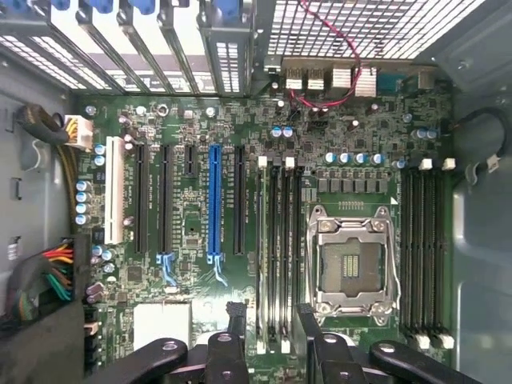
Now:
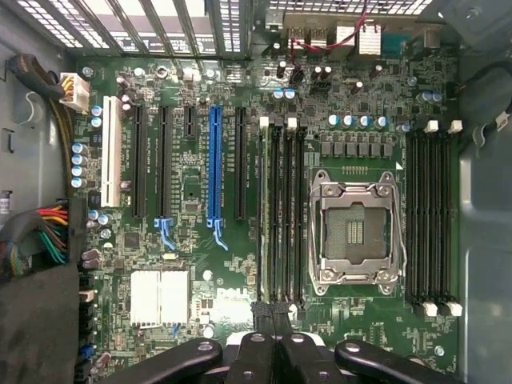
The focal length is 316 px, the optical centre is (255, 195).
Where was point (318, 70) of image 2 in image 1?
[315, 109]
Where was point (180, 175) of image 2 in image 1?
[181, 211]
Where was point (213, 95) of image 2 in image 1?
[212, 133]
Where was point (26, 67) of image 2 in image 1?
[32, 119]
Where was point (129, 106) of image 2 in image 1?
[131, 146]
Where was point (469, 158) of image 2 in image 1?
[462, 193]
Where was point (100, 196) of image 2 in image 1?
[103, 232]
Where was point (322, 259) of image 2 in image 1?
[319, 292]
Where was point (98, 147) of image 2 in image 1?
[102, 184]
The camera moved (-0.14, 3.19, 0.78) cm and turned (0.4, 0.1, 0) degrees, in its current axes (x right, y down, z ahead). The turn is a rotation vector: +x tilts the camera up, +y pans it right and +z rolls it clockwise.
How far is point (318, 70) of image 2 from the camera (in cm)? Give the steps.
Match in image 1: (315, 109)
Lens distortion: small
Without the rotation = (315, 109) rotated by (-0.4, -0.1, 0) degrees = (314, 111)
Disparity in y = 111 - 70 = 41 px
Pixels from centre = 111 - 195 = -84 px
Depth = (focal length × move down - pixels from centre × move ahead) / disparity = (316 × 3.19 - (-84) × 0.78) / 41 = (1008.04 - (-65.52)) / 41 = 1073.56 / 41 = 26.2 cm
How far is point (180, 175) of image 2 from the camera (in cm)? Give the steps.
Match in image 1: (181, 211)
Lens distortion: small
Without the rotation = (181, 211) rotated by (-0.4, -0.1, 0) degrees = (180, 213)
Disparity in y = 213 - 175 = 38 px
Pixels from centre = 213 - 195 = 18 px
Depth = (focal length × move down - pixels from centre × move ahead) / disparity = (316 × 3.19 - 18 × 0.78) / 38 = (1008.04 - 14.04) / 38 = 994 / 38 = 26.2 cm
